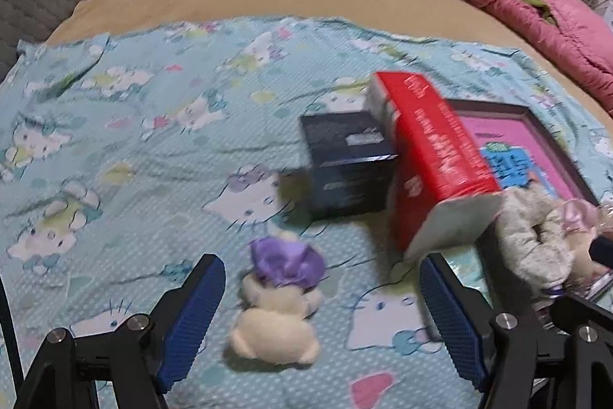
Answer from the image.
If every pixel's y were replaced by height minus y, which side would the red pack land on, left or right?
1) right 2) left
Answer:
1)
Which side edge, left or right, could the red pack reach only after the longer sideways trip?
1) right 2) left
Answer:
2)
